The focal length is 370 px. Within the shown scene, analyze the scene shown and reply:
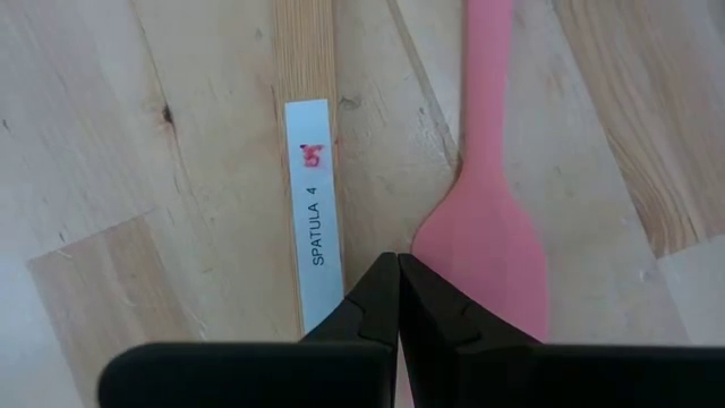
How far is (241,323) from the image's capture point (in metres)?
0.101

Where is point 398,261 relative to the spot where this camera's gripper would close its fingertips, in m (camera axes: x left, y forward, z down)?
(0.001, -0.014, -0.004)

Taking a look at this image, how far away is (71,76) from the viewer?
0.098 meters

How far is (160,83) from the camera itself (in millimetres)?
99

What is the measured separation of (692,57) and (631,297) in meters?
0.069

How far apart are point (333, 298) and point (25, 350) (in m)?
0.086

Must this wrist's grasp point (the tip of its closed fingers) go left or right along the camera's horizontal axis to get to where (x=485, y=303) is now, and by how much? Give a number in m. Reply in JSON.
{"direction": "right", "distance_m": 0.023}

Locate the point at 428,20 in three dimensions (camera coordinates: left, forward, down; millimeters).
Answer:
(-18, 100, -50)

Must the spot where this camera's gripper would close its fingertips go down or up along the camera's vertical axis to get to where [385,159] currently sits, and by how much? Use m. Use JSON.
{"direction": "up", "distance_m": 0.031}

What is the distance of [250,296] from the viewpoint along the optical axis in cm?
10.1

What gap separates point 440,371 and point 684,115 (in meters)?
0.102

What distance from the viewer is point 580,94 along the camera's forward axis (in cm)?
10.2

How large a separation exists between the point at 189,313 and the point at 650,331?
0.427 ft

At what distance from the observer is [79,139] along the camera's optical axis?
0.323 feet

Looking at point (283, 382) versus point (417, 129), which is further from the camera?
point (417, 129)

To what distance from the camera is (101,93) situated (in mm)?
98

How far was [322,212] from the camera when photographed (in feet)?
0.316

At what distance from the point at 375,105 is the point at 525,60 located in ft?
0.143

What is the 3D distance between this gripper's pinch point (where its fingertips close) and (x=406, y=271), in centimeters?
2.2

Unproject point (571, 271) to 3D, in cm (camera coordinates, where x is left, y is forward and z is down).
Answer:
(-5.9, 10.3, 1.8)

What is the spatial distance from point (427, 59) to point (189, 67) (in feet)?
0.210

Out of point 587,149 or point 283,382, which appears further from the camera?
point 587,149

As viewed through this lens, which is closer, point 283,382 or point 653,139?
point 283,382

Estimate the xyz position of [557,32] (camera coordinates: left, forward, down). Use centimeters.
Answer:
(-5.4, 10.1, -4.8)

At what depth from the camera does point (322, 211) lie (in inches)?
3.79
